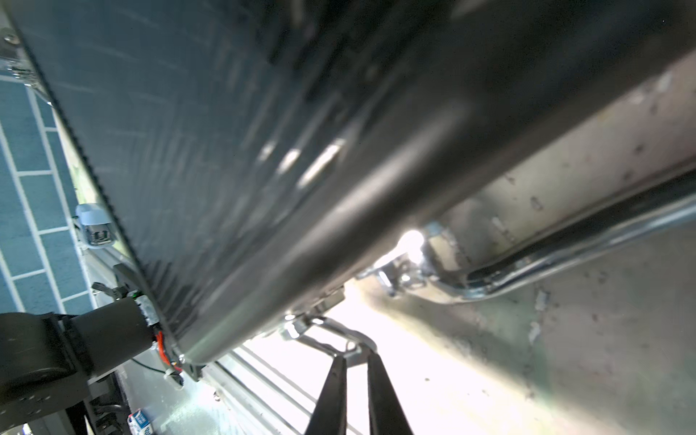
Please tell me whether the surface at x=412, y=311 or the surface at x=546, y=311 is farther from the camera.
the surface at x=412, y=311
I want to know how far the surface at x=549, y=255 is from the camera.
3.1 inches
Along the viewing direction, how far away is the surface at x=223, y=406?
10.3 inches
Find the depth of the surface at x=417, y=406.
4.9 inches
